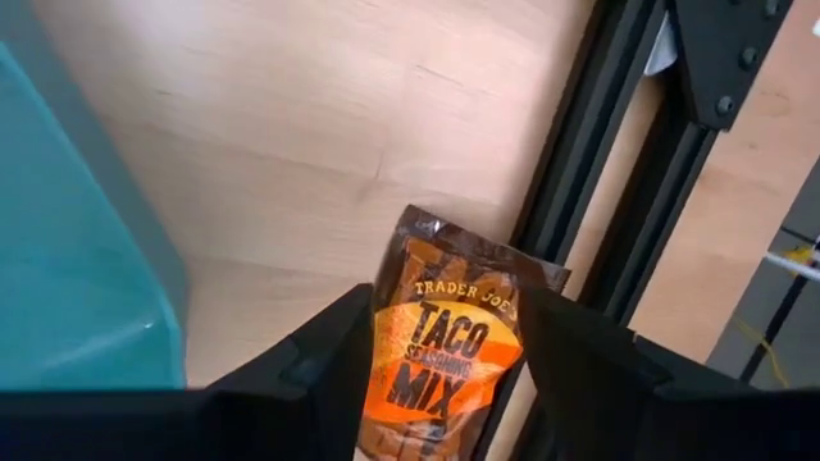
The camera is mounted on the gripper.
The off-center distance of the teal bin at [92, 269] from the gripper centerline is 13 cm left.
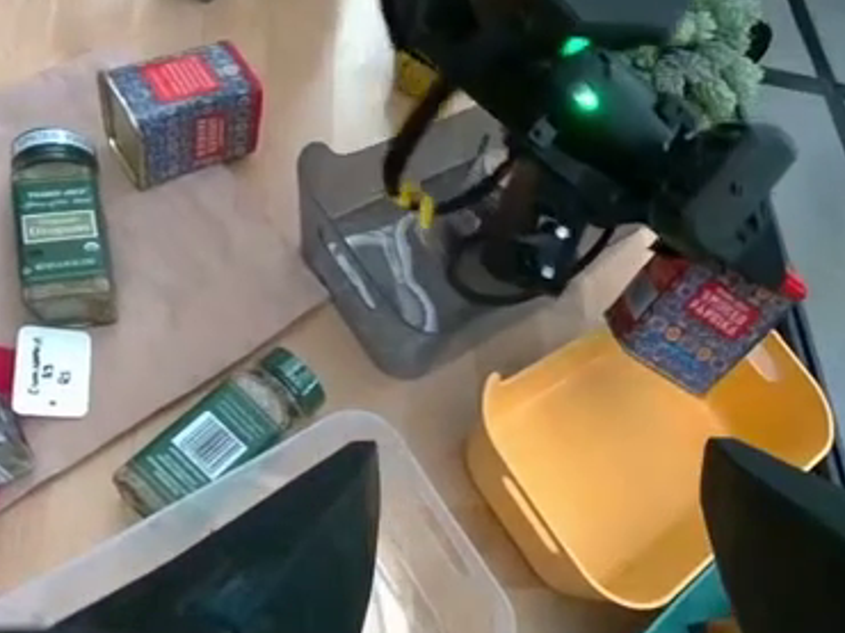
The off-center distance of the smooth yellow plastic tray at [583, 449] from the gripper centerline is 6 cm right.
